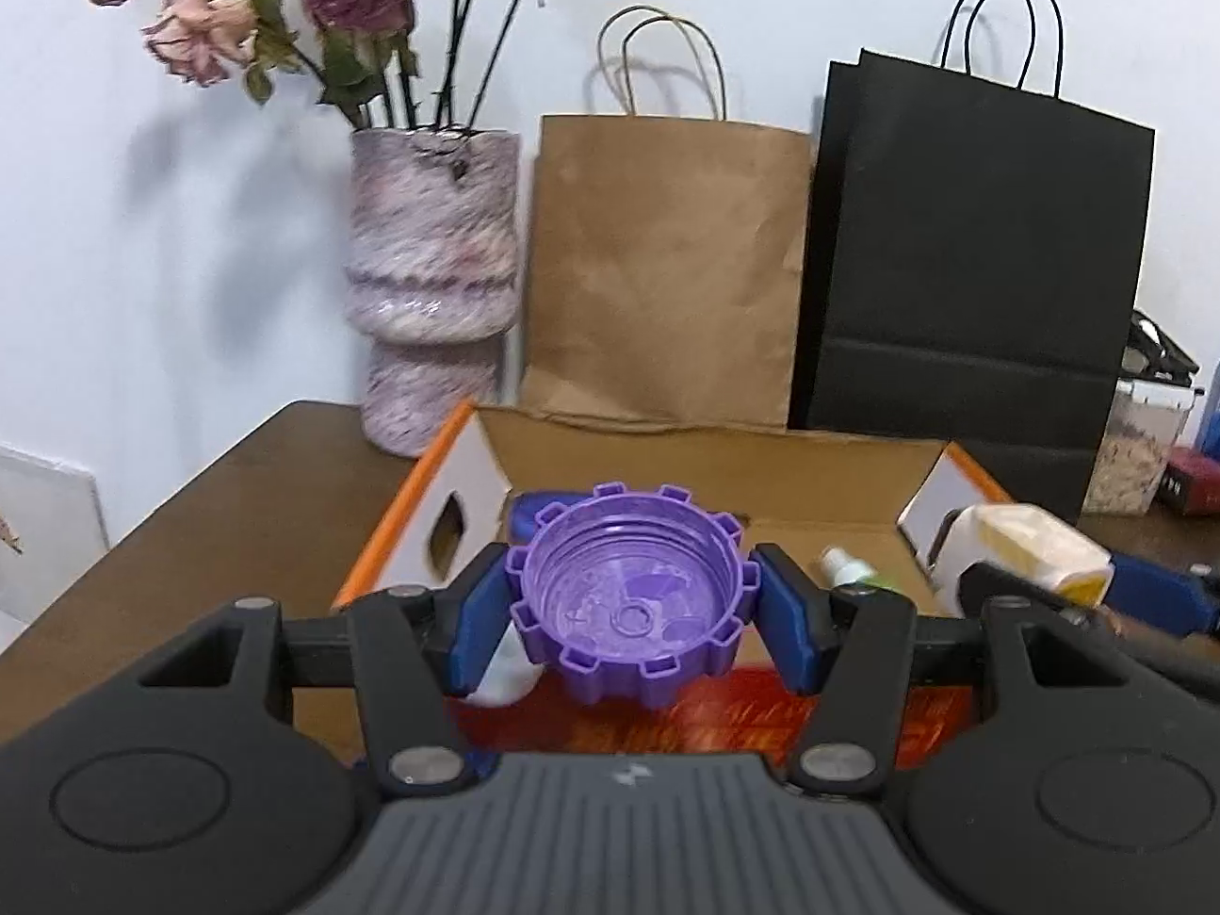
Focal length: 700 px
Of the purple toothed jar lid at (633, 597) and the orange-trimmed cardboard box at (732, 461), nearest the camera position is the purple toothed jar lid.
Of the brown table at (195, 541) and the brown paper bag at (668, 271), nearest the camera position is the brown table.
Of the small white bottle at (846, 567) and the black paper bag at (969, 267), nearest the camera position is the small white bottle.
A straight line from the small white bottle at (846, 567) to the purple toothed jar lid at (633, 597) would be 26.3 cm long.
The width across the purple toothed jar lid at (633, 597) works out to 4.9 cm.
